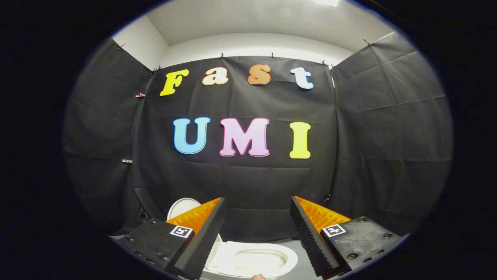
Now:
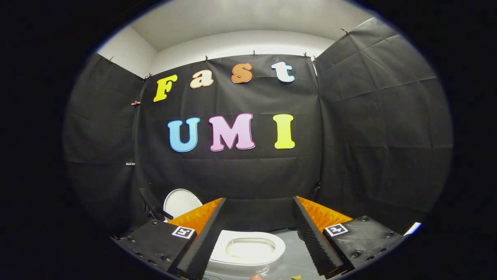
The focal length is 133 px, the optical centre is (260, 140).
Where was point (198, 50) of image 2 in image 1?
[213, 47]
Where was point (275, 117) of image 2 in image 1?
[292, 125]
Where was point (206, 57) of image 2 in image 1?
[222, 55]
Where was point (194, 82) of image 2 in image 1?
[207, 79]
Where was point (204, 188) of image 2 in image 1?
[208, 195]
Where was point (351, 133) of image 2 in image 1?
[368, 146]
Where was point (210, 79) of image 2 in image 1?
[225, 77]
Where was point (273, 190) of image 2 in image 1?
[282, 201]
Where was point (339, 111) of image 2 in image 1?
[357, 122]
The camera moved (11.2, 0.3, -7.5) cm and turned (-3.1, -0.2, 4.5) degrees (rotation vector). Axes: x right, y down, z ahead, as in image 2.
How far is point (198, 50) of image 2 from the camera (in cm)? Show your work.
In image 1: (213, 47)
Lens distortion: too large to triangulate
Estimated depth ≈ 105.8 cm
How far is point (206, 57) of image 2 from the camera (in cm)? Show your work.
In image 1: (222, 55)
Lens distortion: too large to triangulate
Estimated depth ≈ 103.0 cm
